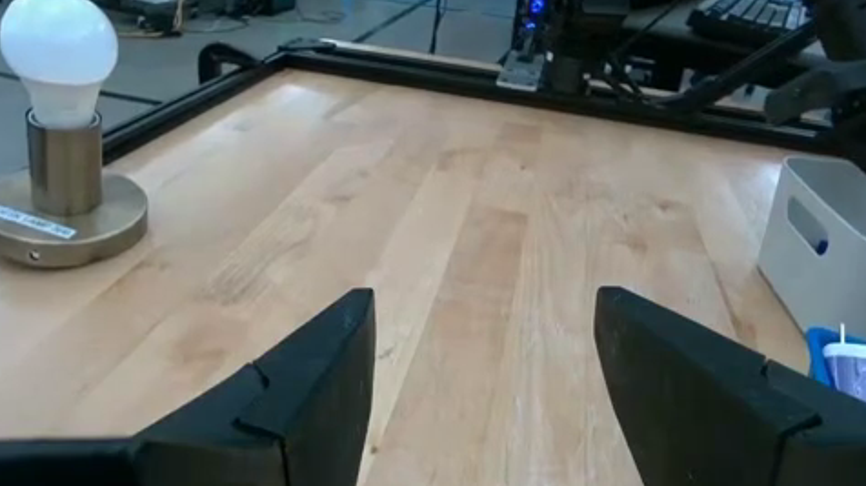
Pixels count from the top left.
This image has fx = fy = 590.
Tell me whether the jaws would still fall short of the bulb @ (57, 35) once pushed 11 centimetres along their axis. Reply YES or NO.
YES

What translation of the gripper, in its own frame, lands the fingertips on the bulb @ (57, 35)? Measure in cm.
21.5 centimetres to the left; 3.3 centimetres up; 23.6 centimetres forward.

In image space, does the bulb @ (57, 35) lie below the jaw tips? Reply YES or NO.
NO.

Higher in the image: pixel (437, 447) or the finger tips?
The finger tips.

